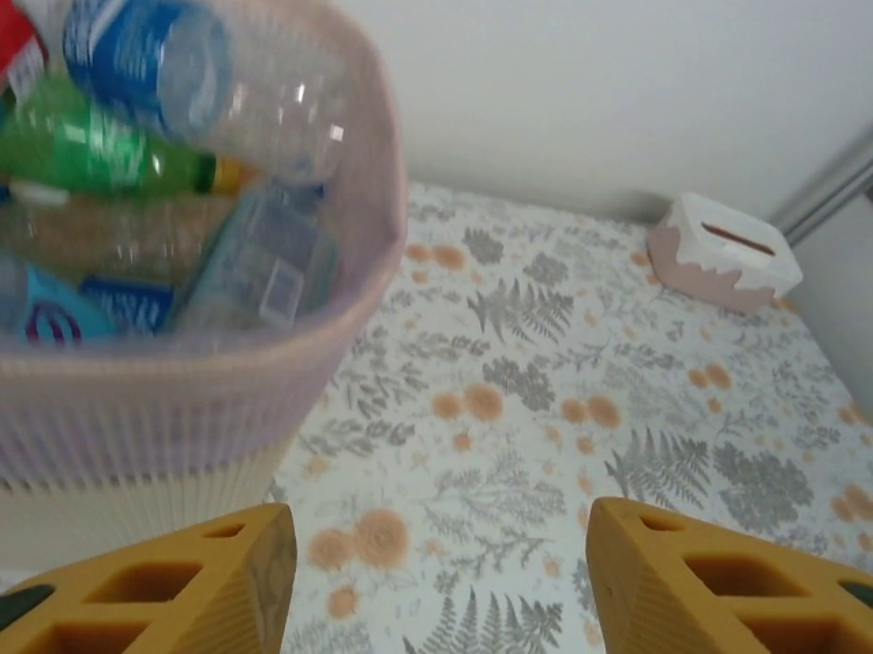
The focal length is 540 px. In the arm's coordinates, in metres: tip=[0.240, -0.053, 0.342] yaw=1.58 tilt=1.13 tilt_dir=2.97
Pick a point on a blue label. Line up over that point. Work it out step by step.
Blue label: at (149, 56)
Spot straight below the gripper: below the image
Gap right in the image: about -0.113 m
Gap up in the image: about 0.210 m
Image right, in the arm's axes = (cos(yaw), sin(yaw)) = (cos(1.58), sin(1.58)) = (-0.009, 1.000)
Image up, in the arm's axes = (-sin(yaw), cos(yaw)) = (-1.000, -0.009)
Move = gap right * image right + gap up * image up = -0.113 * (-0.009, 1.000) + 0.210 * (-1.000, -0.009) = (-0.209, -0.115) m
Target = tip + move = (0.240, -0.053) + (-0.209, -0.115) = (0.031, -0.168) m
Distance to move = sqrt((-0.209)^2 + (-0.115)^2) = 0.239 m
Lined up to begin with (within 0.02 m)? 0.239 >= 0.02, so no
